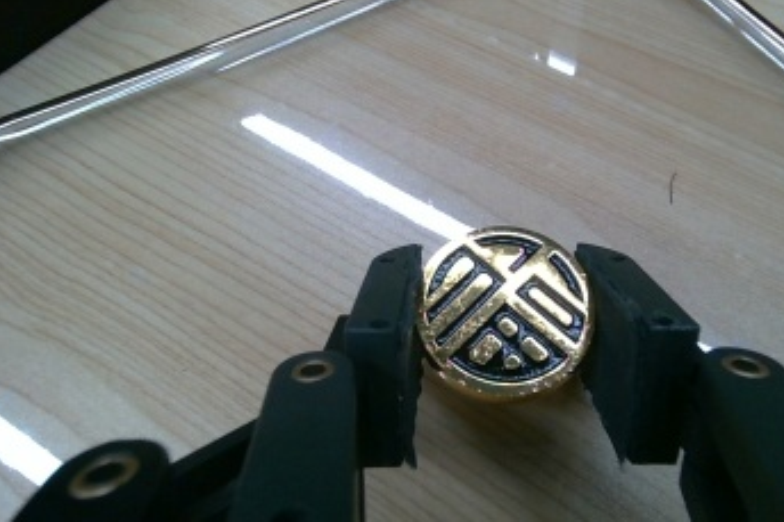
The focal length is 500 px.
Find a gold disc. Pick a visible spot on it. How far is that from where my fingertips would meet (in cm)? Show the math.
Where the fingertips would meet: pixel (494, 277), depth ≈ 11.2 cm
Gold disc: pixel (504, 322), depth ≈ 7.5 cm
Forward = object depth − fingertip depth = 7.5 − 11.2 = -3.7 cm
Right of the fingertips ≈ -0.1 cm
Down from the fingertips ≈ 0.5 cm
Straight-line distance = √(forward² + right² + down²) = √((-3.7)² + (-0.1)² + 0.5²) = 3.7 cm
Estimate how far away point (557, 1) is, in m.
0.171
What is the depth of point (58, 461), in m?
0.106
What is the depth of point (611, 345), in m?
0.075
